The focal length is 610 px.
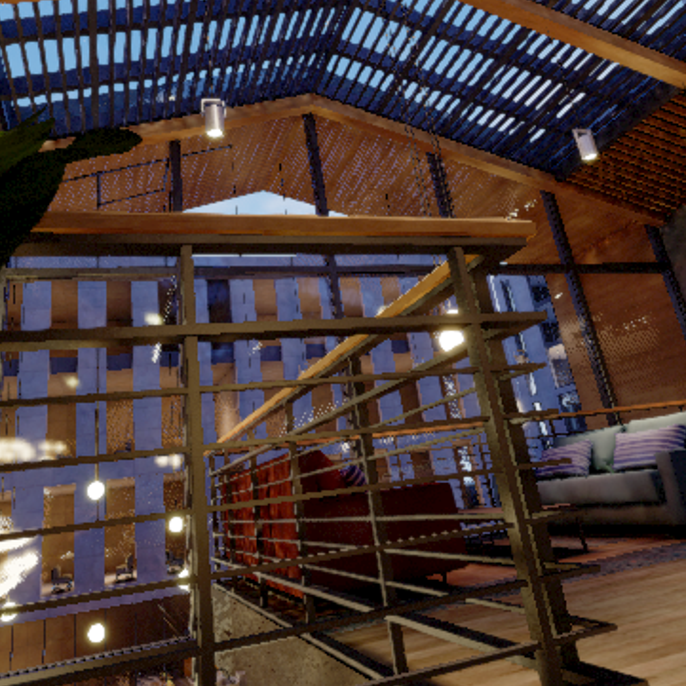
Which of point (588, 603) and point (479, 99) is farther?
point (479, 99)

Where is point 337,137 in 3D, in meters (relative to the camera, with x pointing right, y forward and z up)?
(-0.11, 9.61, 3.42)

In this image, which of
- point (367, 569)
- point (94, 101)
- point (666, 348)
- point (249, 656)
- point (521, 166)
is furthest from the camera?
point (666, 348)

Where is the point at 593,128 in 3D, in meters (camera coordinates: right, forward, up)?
(3.62, 8.61, 3.16)

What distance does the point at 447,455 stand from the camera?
2704cm

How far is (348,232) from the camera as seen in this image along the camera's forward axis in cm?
125

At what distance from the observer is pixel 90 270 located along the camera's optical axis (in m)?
7.03

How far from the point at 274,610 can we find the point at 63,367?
21.7m

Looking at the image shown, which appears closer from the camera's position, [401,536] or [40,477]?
[401,536]

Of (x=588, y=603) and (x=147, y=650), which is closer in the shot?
(x=588, y=603)

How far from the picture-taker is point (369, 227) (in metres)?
1.26

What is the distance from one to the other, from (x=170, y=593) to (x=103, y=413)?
663 centimetres

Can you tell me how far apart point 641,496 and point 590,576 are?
4.70 ft

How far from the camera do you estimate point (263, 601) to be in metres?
3.97

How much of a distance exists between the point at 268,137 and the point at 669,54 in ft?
18.7

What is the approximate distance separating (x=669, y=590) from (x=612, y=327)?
9340 millimetres

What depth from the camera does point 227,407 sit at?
2712 cm

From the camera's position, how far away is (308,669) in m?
2.97

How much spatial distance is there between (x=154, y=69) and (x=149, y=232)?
655cm

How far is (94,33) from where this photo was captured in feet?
18.5

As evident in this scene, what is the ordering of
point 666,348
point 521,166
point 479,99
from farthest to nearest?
point 666,348 > point 521,166 > point 479,99

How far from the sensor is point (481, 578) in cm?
411

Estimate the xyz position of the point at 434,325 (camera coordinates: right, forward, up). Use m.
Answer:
(0.19, 1.29, 0.05)
